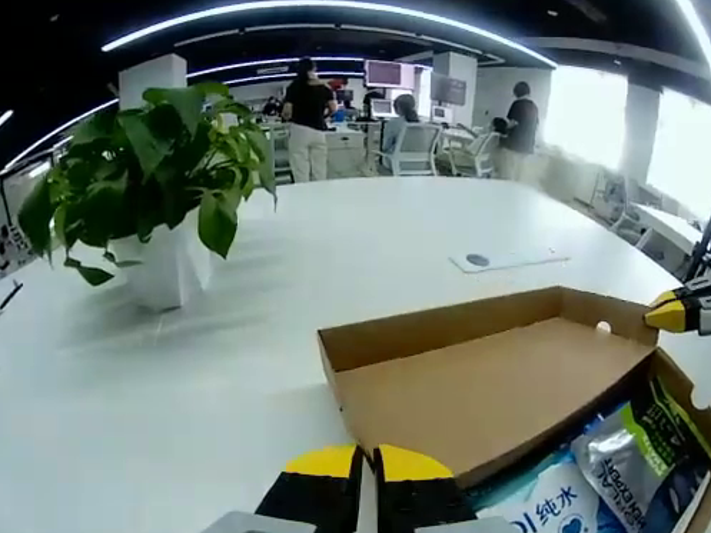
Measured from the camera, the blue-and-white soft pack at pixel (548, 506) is 11.4 cm away.
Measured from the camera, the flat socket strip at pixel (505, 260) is 48.6 cm away.
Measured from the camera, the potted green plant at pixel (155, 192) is 25.7 cm away.
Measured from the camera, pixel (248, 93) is 532.2 cm away.
